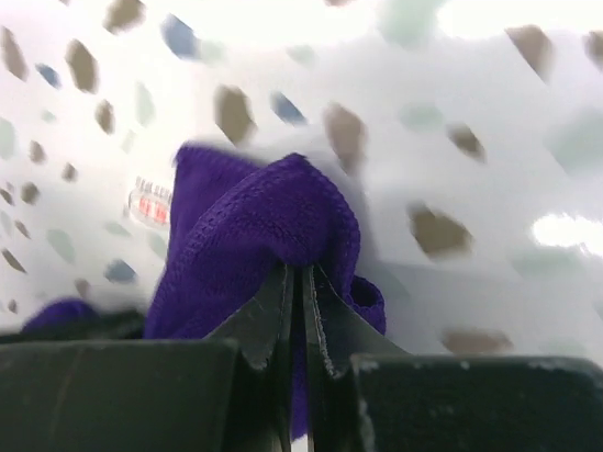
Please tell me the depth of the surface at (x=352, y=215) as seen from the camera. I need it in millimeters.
Close to 138 millimeters.
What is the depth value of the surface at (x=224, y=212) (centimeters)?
It's roughly 13.6 centimeters from the lens.
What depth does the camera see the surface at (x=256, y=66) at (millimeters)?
Somewhere near 139 millimeters.
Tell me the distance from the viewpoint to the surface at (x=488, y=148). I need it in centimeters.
Maybe 11.9 centimeters.
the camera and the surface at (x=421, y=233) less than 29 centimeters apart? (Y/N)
Y
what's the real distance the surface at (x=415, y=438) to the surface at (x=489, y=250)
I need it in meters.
0.108 meters or so.
